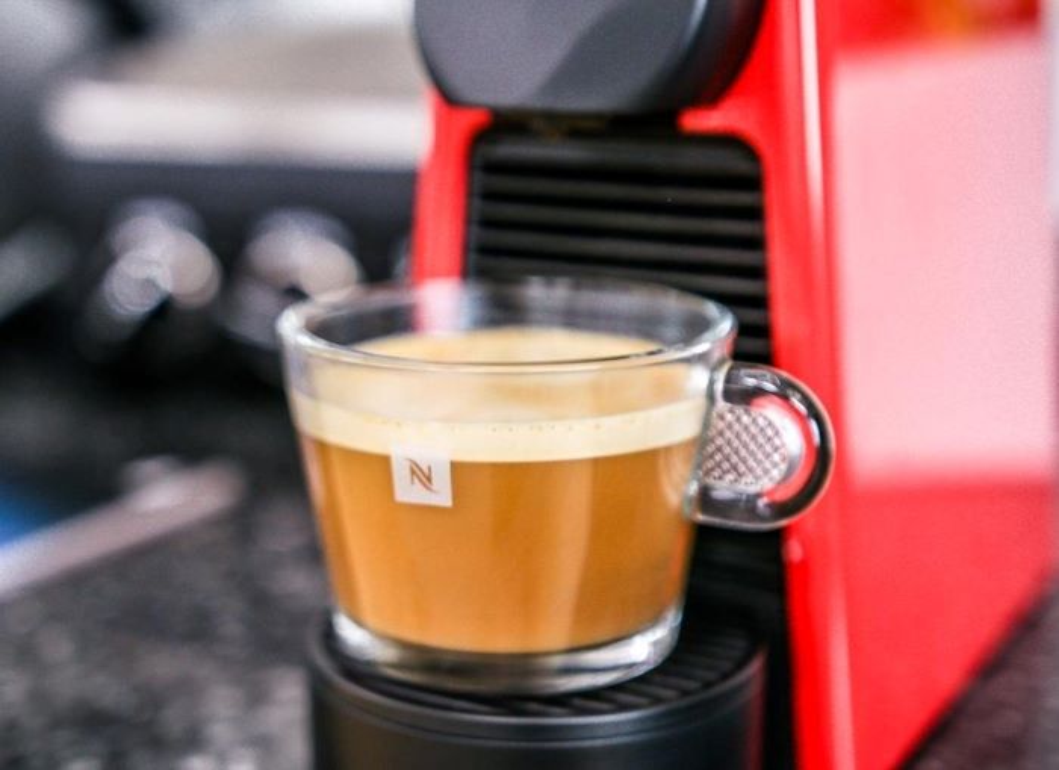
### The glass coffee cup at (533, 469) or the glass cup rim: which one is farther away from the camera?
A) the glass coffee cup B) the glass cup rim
B) the glass cup rim

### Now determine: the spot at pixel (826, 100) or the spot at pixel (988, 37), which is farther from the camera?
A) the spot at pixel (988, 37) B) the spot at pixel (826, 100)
A) the spot at pixel (988, 37)

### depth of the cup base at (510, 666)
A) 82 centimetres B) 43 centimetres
B) 43 centimetres

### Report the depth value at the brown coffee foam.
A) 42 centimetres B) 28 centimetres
A) 42 centimetres

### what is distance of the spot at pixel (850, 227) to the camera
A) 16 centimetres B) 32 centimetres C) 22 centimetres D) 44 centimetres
D) 44 centimetres

